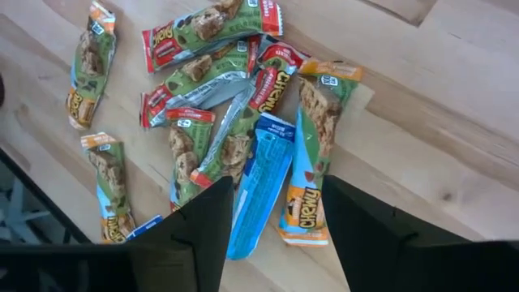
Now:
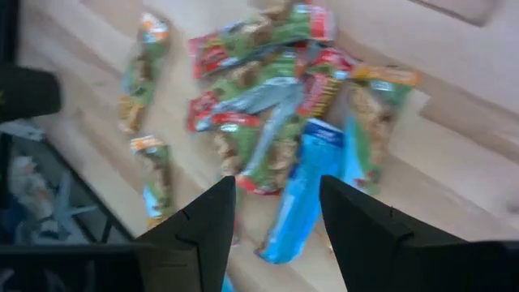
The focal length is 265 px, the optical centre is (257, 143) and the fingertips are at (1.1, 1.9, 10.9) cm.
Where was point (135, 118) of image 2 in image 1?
[86, 114]
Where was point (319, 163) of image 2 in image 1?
[272, 157]
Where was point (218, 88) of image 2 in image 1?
[172, 82]
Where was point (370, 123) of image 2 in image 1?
[320, 117]
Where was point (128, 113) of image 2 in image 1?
[77, 107]
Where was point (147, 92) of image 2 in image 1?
[98, 86]
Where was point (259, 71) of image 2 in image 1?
[212, 65]
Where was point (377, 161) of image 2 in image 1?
[325, 154]
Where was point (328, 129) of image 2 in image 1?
[280, 123]
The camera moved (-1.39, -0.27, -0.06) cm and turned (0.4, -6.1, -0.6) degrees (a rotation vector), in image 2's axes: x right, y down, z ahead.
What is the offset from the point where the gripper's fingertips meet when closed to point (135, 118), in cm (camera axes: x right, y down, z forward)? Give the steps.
Same point in image 1: (86, 114)
Lens distortion: small, but the point shifts too little to triangulate reliably
Estimated depth ≈ 30.3 cm
Right of the camera = (x - centre x) · depth / focal length = (135 - 257) · 30.3 / 265 = -13.9 cm
Down from the camera = (y - centre y) · depth / focal length = (118 - 143) · 30.3 / 265 = -2.9 cm
From the fingertips = (right, down, depth) - fingertips = (-13.9, -2.9, 30.3) - (1.1, 1.9, 10.9) = (-15.0, -4.8, 19.4) cm
Between the fingers? no
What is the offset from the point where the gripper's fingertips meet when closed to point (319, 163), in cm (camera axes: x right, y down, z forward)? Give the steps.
Same point in image 1: (272, 157)
Lens distortion: small
Corrected for the turn = (272, 157) rotated by (-0.4, 6.1, 0.6) degrees = (300, 159)
Disparity in x = 300 - 319 = -19 px
Pixels from centre = 300 - 257 = 43 px
Depth = (focal length · move right - pixels from centre · move ahead) / disparity = (265 · (-1.39) - 43 · (-0.06)) / (-19) = (-368.35 - (-2.58)) / (-19) = -365.77 / (-19) = 19.3 cm
Right of the camera = (x - centre x) · depth / focal length = (319 - 257) · 19.3 / 265 = 4.5 cm
Down from the camera = (y - centre y) · depth / focal length = (163 - 143) · 19.3 / 265 = 1.5 cm
From the fingertips = (right, down, depth) - fingertips = (4.5, 1.5, 19.3) - (1.1, 1.9, 10.9) = (3.4, -0.4, 8.4) cm
Between the fingers? no
